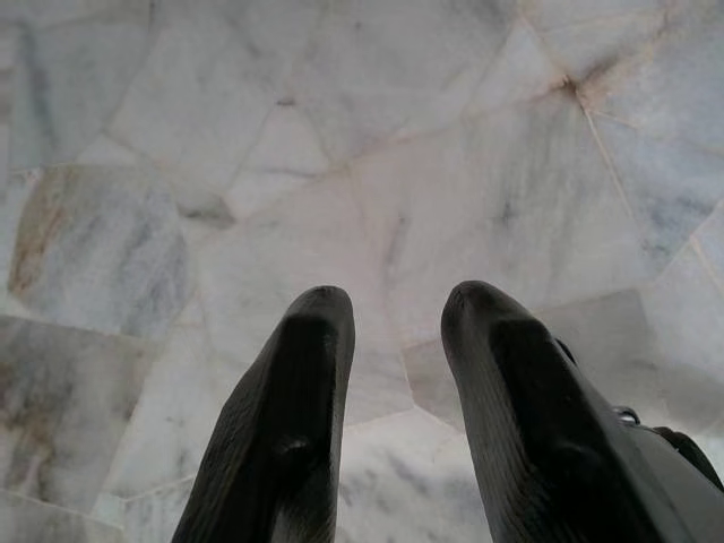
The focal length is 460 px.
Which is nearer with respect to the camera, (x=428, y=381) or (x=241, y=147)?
(x=428, y=381)

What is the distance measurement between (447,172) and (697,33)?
40.5 cm

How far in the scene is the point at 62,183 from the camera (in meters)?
0.94

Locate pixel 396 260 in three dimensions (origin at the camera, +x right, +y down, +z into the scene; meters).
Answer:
(0.052, -0.019, 0.734)

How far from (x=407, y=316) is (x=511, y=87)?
39.4cm

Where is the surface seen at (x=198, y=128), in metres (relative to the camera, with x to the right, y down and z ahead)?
(-0.315, -0.276, 0.878)

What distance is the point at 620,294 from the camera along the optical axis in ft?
2.13

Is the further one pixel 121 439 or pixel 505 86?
pixel 121 439

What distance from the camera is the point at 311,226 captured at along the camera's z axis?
30.88 inches

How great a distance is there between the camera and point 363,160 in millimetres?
772

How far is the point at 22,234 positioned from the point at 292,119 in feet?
2.06

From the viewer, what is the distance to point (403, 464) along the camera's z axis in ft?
2.29

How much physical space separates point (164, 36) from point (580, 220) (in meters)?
0.85

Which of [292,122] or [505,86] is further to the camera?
[292,122]

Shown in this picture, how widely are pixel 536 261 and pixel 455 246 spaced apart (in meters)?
0.12

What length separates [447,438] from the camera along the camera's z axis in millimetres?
686

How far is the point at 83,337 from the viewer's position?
0.90 metres

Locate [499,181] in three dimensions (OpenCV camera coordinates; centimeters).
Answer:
(20.8, -14.0, 70.6)

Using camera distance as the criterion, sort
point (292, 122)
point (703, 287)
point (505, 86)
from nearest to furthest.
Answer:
point (703, 287) → point (505, 86) → point (292, 122)

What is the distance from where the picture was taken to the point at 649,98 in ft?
2.19

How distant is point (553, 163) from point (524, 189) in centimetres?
5.8

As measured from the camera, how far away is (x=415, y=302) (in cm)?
71.8

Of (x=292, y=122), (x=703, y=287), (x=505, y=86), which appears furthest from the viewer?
(x=292, y=122)
